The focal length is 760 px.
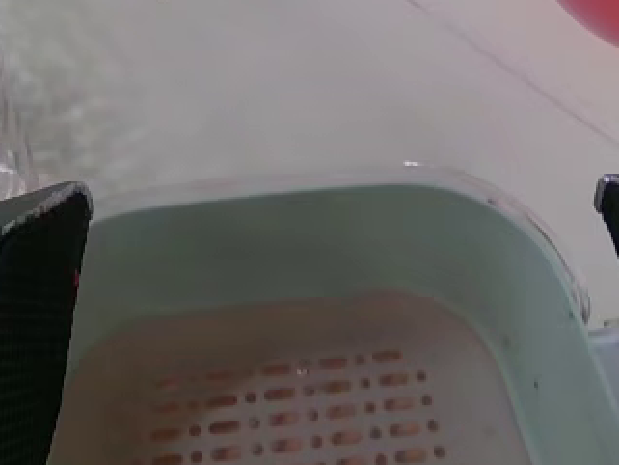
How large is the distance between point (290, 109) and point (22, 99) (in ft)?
0.372

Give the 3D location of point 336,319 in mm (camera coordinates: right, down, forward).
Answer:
(8, 26, 241)

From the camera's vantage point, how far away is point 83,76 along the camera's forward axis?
12.62 inches

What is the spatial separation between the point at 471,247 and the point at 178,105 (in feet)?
0.512

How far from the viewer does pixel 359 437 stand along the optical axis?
22.7 centimetres

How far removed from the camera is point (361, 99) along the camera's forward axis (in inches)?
12.63

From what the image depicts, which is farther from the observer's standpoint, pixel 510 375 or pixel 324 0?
pixel 324 0

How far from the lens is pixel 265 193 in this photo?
0.656 ft

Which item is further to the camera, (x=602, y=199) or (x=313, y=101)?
(x=313, y=101)

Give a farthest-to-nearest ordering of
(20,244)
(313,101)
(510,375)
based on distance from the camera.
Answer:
(313,101) > (510,375) > (20,244)

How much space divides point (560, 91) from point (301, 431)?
190 millimetres

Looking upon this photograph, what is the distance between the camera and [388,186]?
203mm

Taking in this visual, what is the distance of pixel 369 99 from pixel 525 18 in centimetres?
9.5

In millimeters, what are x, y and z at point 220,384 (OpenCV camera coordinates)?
(-27, 46, 237)

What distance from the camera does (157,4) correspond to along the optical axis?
13.75 inches

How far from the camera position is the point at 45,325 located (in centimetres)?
8.2

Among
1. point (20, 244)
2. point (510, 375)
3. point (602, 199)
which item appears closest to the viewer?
point (20, 244)

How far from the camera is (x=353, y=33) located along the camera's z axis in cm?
34.4

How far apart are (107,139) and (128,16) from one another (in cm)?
7.7

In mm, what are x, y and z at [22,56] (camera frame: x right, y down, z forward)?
(-128, -78, 326)

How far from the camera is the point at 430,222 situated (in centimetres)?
20.9

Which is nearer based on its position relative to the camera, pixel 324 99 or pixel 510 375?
pixel 510 375

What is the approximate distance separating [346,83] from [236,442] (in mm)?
163
